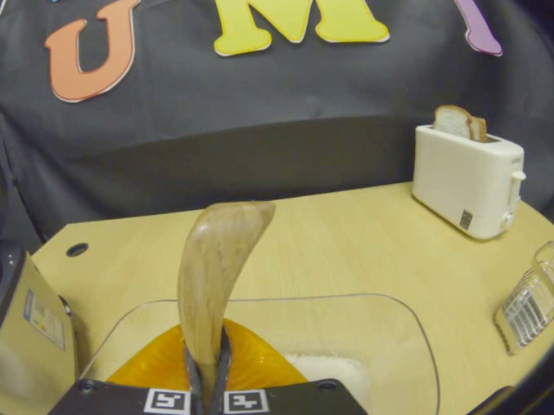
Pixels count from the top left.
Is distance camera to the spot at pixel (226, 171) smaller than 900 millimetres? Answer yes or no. Yes.
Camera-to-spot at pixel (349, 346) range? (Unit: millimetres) Around 233 millimetres.
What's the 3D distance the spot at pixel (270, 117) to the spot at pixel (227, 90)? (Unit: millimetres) Around 106 millimetres.
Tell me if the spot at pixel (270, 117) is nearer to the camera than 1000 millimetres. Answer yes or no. Yes.
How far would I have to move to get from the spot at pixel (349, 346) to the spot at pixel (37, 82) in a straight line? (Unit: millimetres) Around 933 millimetres.
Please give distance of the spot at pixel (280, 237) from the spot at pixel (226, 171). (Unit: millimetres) Around 238 millimetres.
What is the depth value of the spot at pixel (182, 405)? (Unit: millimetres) Around 55 millimetres.
